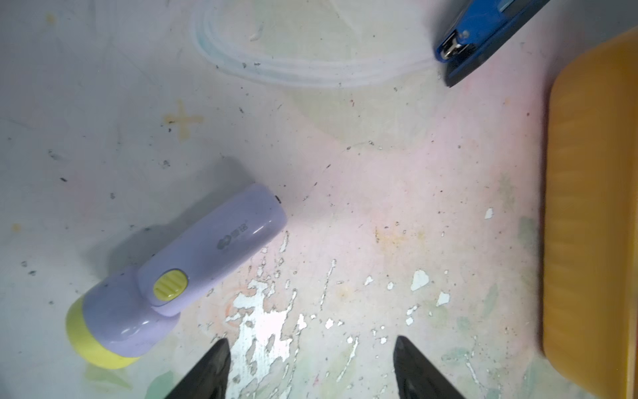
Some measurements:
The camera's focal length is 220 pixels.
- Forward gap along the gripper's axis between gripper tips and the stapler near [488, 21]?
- 15.6 centimeters
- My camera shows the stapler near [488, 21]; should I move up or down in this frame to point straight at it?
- Up
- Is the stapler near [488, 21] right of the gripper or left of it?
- Right
